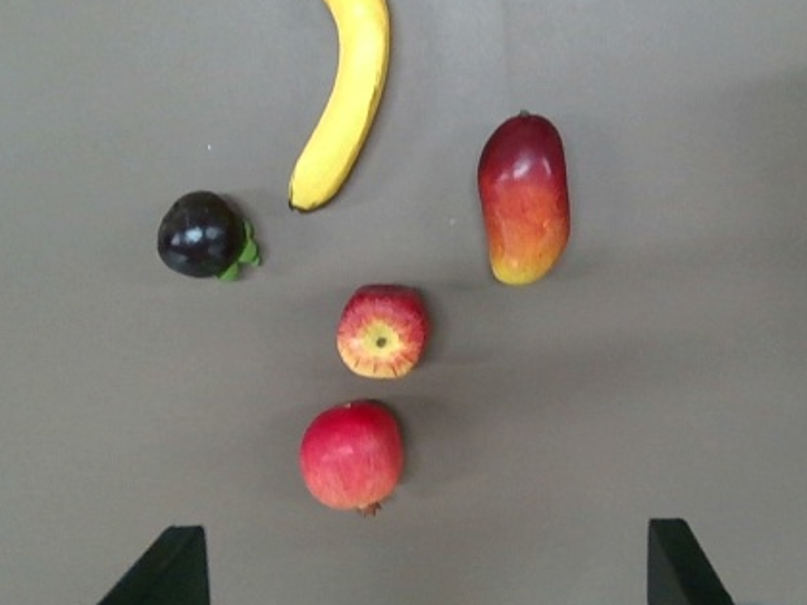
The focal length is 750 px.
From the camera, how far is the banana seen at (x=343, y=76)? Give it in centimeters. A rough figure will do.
51
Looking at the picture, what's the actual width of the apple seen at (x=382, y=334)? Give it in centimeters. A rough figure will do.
6
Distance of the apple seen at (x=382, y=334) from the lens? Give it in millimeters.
521
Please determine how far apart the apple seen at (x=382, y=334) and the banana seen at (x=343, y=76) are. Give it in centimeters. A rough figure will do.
18
